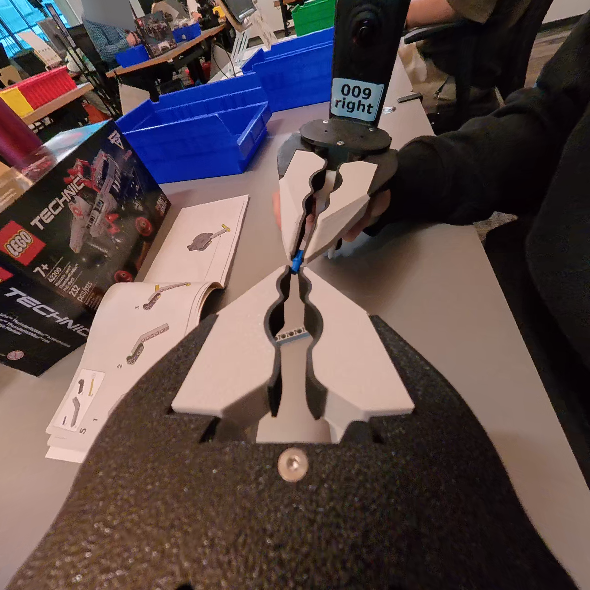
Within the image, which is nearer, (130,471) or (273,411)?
(130,471)

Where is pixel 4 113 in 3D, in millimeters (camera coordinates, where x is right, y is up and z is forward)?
(-429, 267, 365)

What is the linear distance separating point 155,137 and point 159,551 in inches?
21.75

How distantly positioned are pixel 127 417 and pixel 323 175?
0.179m

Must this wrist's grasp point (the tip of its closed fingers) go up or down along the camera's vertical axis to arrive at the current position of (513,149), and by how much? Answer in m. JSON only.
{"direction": "up", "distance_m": 0.136}

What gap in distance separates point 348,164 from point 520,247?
0.653 feet

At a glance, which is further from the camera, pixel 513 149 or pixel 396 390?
pixel 513 149

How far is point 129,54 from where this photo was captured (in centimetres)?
234.0

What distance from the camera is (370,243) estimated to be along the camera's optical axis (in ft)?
0.957

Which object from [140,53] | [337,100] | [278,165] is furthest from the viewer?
[140,53]

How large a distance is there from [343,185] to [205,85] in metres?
0.577

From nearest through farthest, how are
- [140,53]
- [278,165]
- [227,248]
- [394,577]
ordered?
[394,577] < [278,165] < [227,248] < [140,53]

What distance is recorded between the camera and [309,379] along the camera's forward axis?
73 mm

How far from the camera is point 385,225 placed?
0.292 meters

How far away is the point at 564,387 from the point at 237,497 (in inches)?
9.25

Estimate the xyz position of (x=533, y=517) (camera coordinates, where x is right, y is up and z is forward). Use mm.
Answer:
(134, -125, 139)

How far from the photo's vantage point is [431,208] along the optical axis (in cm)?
27.6

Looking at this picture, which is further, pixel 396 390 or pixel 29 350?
pixel 29 350

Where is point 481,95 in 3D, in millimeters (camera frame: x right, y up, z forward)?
(657, 700, 870)

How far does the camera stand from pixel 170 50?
2.529m

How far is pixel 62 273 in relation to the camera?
257mm

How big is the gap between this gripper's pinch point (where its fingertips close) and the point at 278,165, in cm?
8.4

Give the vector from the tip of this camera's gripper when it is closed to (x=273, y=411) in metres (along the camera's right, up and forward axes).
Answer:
(-0.016, -0.102, 0.034)

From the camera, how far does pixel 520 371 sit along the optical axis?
182 mm

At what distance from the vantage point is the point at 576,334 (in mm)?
162

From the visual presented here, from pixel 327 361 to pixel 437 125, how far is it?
118.8 centimetres

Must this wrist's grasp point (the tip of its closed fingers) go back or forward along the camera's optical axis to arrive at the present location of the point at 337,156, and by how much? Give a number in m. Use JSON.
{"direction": "forward", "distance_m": 0.044}
